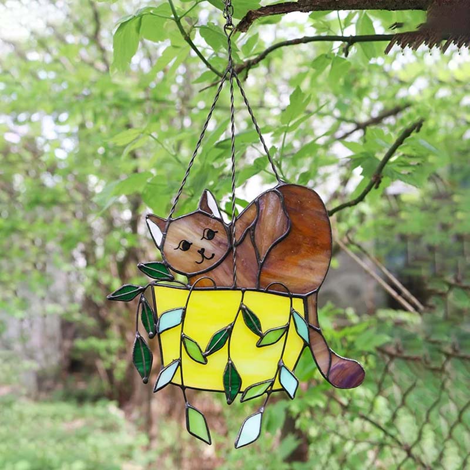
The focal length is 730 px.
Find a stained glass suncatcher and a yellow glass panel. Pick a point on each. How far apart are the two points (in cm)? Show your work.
Stained glass suncatcher: at (241, 311), depth ≈ 53.3 cm
Yellow glass panel: at (241, 340), depth ≈ 53.8 cm
Difference across the image ≈ 2.2 cm
Depth difference = 53.8 - 53.3 = 0.5 cm
Distance = √(difference across the image² + depth difference²) = √(2.2² + 0.5²) = 2.3 cm
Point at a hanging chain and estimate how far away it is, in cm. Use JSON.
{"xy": [198, 144], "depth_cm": 52.8}
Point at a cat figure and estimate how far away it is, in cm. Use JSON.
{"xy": [261, 256], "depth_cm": 53.2}
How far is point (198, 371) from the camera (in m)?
0.540
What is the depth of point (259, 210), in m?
0.535
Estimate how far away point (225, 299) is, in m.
0.535
